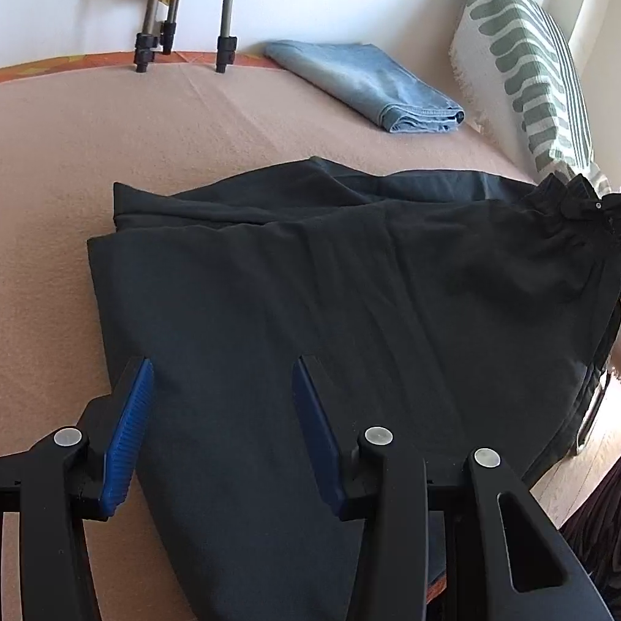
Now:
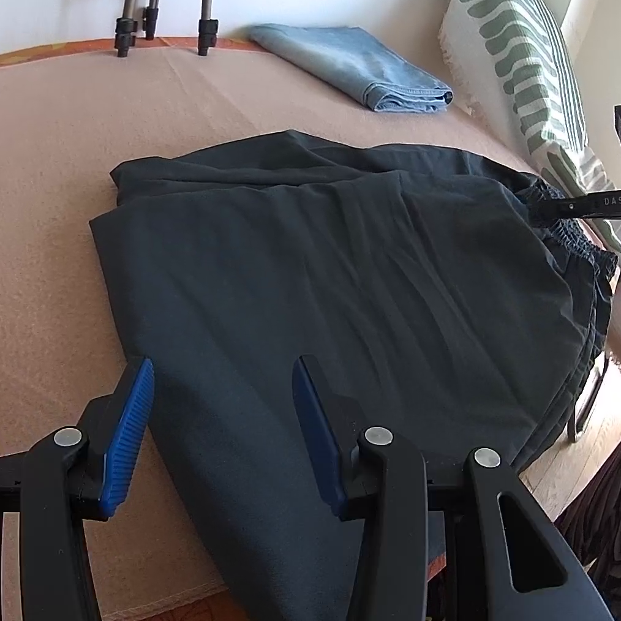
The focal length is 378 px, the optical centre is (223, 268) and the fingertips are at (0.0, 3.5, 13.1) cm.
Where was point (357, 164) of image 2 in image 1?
[380, 192]
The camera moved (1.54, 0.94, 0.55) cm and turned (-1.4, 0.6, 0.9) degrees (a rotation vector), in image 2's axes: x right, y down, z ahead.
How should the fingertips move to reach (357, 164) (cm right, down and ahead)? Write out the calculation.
In image 1: (380, 192)
Lens distortion: too large to triangulate
Depth by eye ≈ 25.1 cm
Right of the camera ≈ 9.6 cm
Down from the camera ≈ -7.5 cm
From the fingertips = (right, down, depth) - fingertips = (9.6, -7.5, 25.1) - (0.0, 3.5, 13.1) = (9.6, -11.0, 12.0) cm
Is that point where the fingertips would close? no
